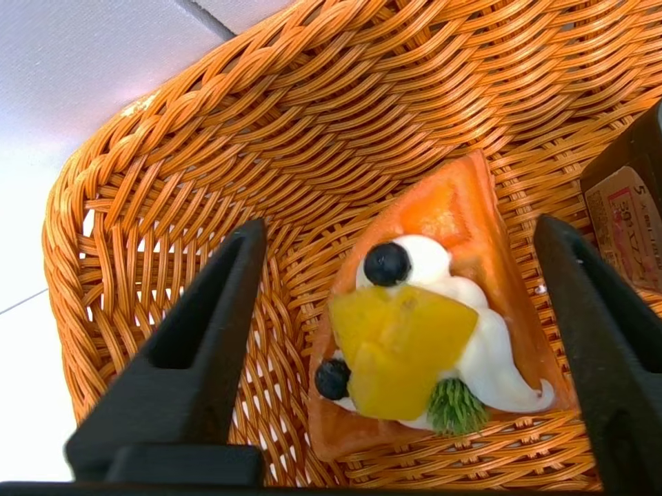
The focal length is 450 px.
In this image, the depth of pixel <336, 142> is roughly 16 centimetres.
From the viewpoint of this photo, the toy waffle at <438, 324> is 11 centimetres away.
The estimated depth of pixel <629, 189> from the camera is 11 centimetres.
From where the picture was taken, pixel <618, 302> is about 9 centimetres away.
